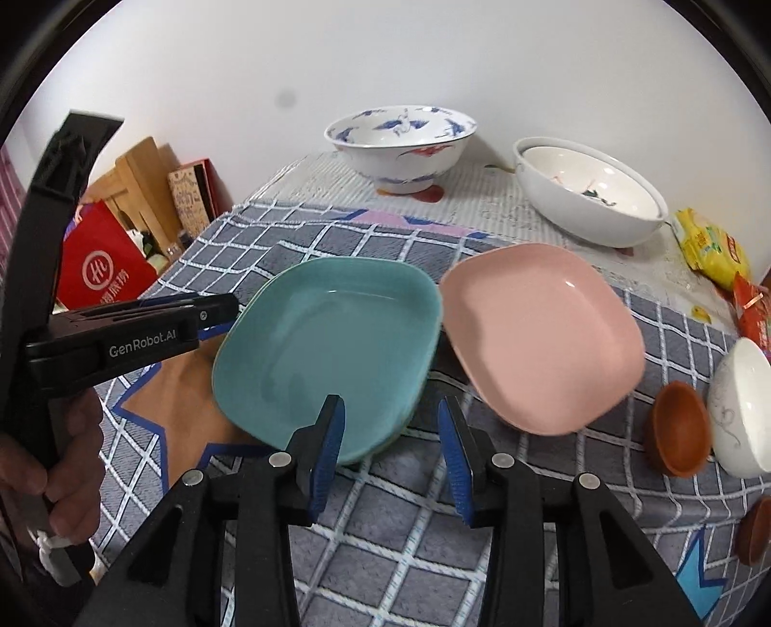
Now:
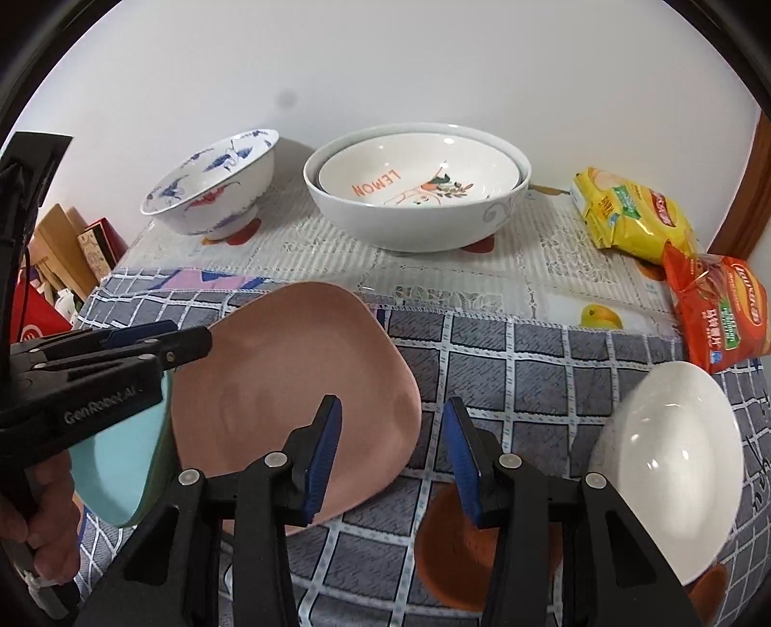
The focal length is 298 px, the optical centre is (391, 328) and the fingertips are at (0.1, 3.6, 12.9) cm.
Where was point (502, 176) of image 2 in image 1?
[645, 207]
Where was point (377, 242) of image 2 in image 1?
[567, 227]
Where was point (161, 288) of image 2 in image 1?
[351, 220]
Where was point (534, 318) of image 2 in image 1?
[669, 305]
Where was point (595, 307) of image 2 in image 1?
[697, 307]
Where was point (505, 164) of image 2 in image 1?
[646, 196]
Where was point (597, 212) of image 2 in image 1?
[694, 243]
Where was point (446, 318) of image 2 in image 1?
[625, 293]
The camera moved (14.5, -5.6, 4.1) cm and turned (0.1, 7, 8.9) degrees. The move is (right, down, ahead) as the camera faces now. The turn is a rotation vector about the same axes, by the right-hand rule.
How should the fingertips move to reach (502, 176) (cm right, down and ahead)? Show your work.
Match in image 1: (645, 207)
Lens distortion: too large to triangulate
Depth by eye ≈ 23.1 cm
Right of the camera ≈ 10.1 cm
Down from the camera ≈ -13.7 cm
Offset = (right, down, depth) - fingertips = (10.1, -13.7, 23.1) - (0.1, 3.6, 12.9) = (10.0, -17.3, 10.2) cm
Between the fingers? no
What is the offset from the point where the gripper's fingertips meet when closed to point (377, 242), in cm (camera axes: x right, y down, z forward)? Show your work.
Match in image 1: (567, 227)
Lens distortion: too large to triangulate
Depth by eye ≈ 21.6 cm
Right of the camera ≈ -1.1 cm
Down from the camera ≈ -6.4 cm
Offset = (right, down, depth) - fingertips = (-1.1, -6.4, 21.6) - (0.1, 3.6, 12.9) = (-1.2, -10.0, 8.7) cm
Between the fingers? no
